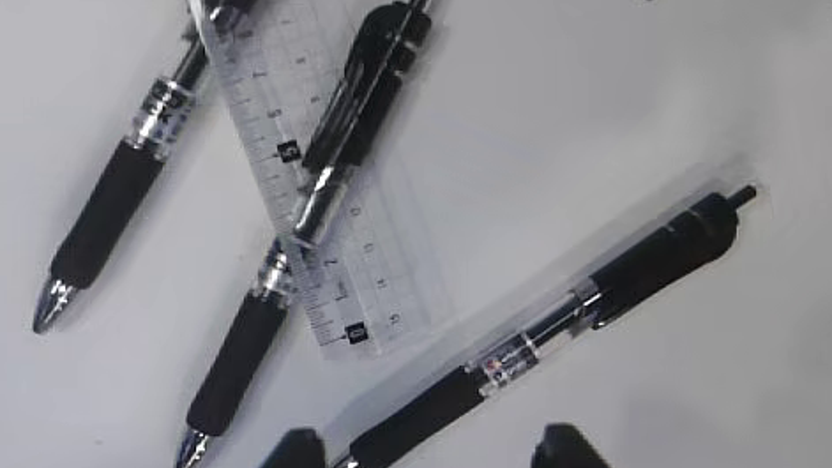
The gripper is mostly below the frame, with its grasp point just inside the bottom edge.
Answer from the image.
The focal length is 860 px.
**Question:** please estimate depth for the ruler @ <299, 129>
Options: 11 cm | 46 cm | 5 cm | 22 cm
**Answer:** 22 cm

**Question:** Could you tell me how far to the left or right the ruler @ <299, 129> is from the fingers?
Options: 3 cm left | 3 cm right
**Answer:** 3 cm left

